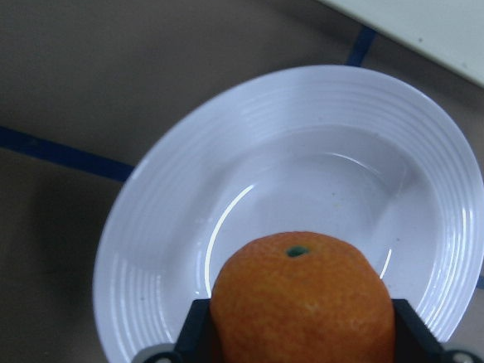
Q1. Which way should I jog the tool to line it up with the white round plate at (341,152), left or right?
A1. right

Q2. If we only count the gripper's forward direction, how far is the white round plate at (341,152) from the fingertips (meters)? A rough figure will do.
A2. 0.04 meters

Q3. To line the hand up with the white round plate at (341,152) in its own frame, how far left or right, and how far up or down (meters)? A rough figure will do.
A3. right 0.03 meters, up 0.07 meters

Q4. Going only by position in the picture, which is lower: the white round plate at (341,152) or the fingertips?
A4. the fingertips

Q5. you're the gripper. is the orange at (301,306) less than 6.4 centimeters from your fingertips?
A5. yes

